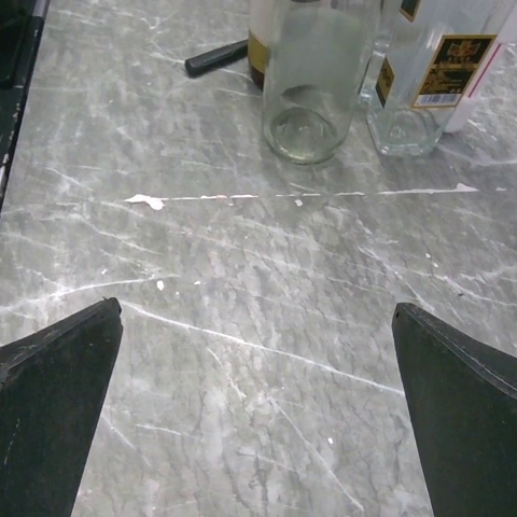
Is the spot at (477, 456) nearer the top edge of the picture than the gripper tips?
No
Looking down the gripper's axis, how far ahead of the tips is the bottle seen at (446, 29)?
Approx. 10.6 inches
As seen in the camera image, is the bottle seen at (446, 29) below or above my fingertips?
Above
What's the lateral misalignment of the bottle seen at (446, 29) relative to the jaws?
Right by 5.3 inches
